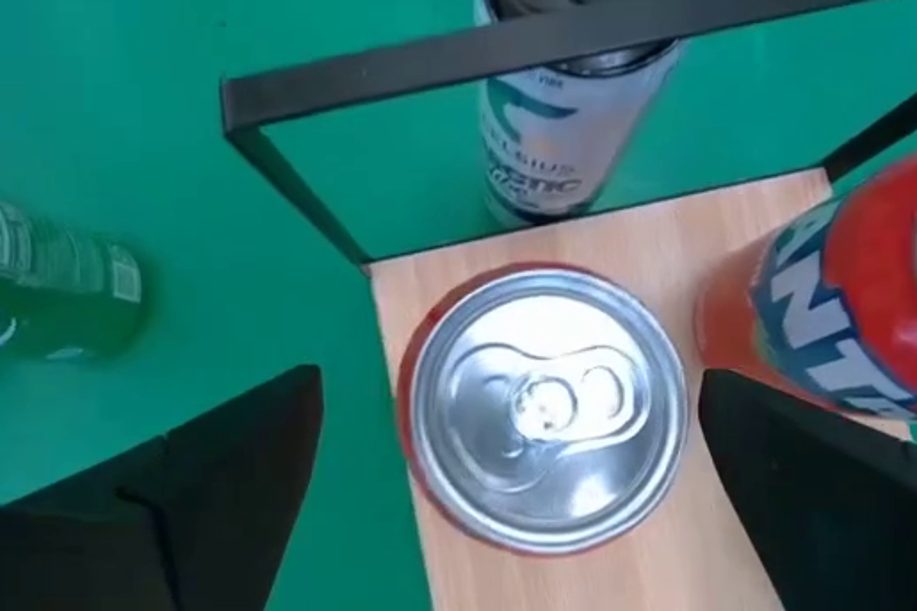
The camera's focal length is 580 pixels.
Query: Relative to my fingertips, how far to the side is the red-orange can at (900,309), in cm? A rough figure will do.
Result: right by 8 centimeters
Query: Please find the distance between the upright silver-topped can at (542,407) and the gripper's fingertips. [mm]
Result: around 6 millimeters
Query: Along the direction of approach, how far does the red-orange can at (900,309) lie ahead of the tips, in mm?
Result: around 14 millimeters
